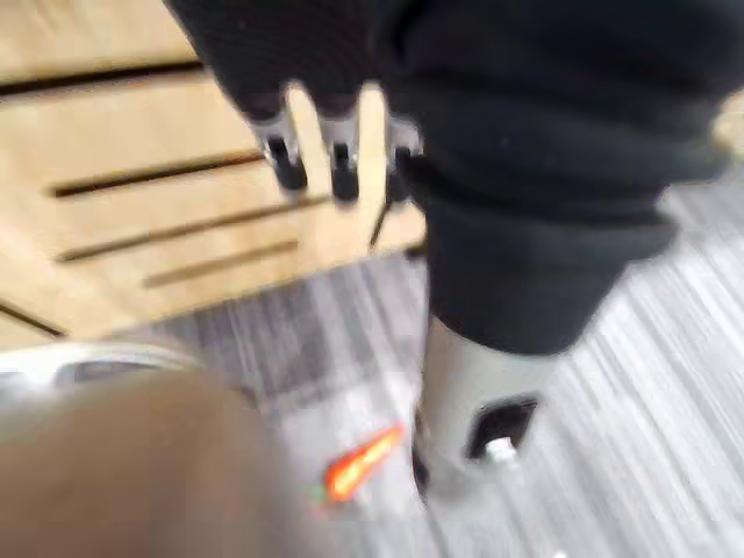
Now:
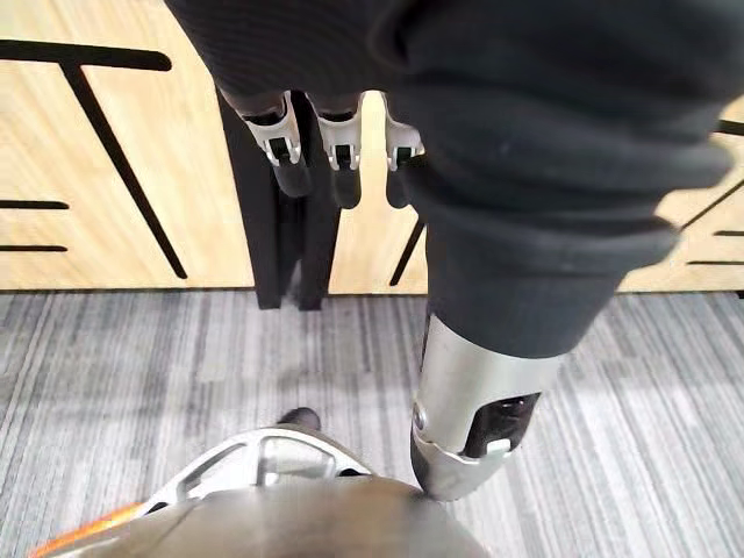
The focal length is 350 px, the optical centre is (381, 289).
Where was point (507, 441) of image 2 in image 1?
on the gripper
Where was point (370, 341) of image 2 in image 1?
hidden
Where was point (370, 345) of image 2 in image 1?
hidden
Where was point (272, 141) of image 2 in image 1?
on the gripper
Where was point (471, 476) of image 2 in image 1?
on the gripper
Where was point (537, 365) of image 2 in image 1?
on the gripper
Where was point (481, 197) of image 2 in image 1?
on the gripper
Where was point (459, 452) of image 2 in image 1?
on the gripper
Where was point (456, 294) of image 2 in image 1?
on the gripper
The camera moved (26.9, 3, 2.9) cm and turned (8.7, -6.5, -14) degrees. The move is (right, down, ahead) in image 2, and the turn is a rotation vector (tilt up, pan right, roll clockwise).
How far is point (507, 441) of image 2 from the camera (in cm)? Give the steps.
Match in image 1: it moves with the camera, so can't triangulate
Depth by eye ≈ 8.9 cm
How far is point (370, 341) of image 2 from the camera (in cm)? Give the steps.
Match in image 1: hidden, so can't triangulate
Depth by eye ≈ 71.3 cm
